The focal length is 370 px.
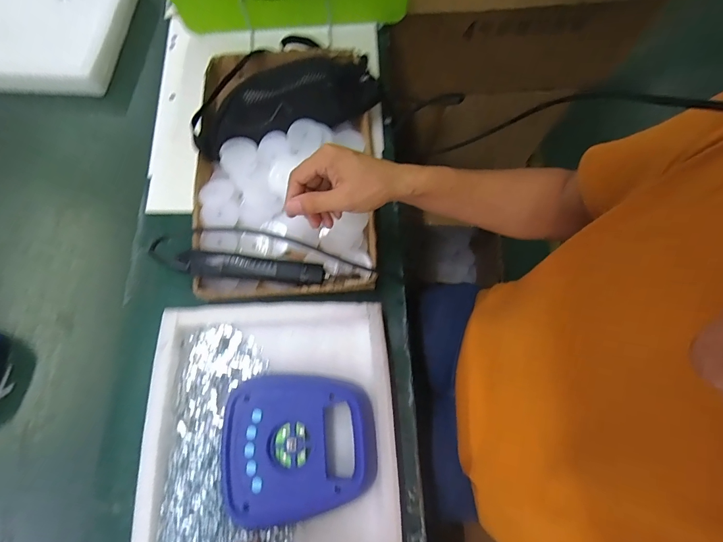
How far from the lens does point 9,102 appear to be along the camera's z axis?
64.0 cm

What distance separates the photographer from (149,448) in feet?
1.431

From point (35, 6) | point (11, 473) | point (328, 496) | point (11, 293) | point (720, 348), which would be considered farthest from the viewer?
point (35, 6)

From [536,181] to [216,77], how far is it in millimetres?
522

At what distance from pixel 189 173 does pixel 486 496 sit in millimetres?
606

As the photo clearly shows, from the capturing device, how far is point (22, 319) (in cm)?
53.2

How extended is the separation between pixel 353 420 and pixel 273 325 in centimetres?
16.0

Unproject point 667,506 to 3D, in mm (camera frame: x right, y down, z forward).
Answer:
(217, 168, 263)

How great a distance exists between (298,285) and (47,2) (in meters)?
0.705

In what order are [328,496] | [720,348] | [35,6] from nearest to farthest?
[720,348]
[328,496]
[35,6]

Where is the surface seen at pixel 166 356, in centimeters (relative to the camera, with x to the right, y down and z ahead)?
(-24.6, 10.9, 47.0)

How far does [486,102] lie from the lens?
3.409ft

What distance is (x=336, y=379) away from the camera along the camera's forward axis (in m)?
0.478

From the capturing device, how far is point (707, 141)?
0.282 m

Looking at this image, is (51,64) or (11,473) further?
(51,64)

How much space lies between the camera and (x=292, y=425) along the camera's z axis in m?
0.435

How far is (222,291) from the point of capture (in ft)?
1.647

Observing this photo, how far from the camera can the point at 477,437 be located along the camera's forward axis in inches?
19.34

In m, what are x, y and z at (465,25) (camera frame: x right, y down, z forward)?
(0.214, -0.506, 0.765)

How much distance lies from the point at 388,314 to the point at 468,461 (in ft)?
0.748

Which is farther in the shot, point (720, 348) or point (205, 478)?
point (205, 478)

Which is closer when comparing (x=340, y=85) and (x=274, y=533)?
(x=274, y=533)

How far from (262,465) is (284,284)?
0.719 ft
